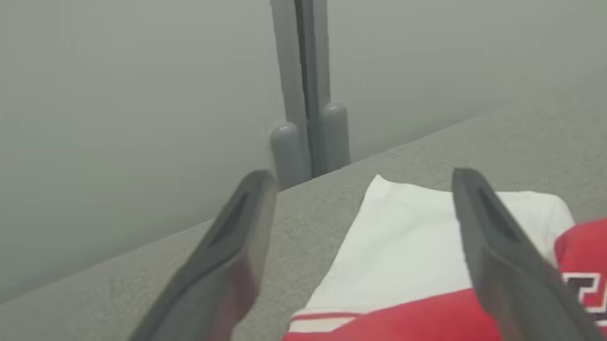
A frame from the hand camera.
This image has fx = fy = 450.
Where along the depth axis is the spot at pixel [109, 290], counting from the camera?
The depth is 25.5 centimeters.

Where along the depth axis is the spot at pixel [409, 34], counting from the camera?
The depth is 59.0 centimeters.

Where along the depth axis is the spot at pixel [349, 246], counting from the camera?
The depth is 24.6 centimeters.

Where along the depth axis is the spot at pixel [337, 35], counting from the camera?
The depth is 55.0 centimeters.

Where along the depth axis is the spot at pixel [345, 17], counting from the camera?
The depth is 53.9 centimeters.

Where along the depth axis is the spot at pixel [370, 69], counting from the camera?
The depth is 60.1 centimeters.

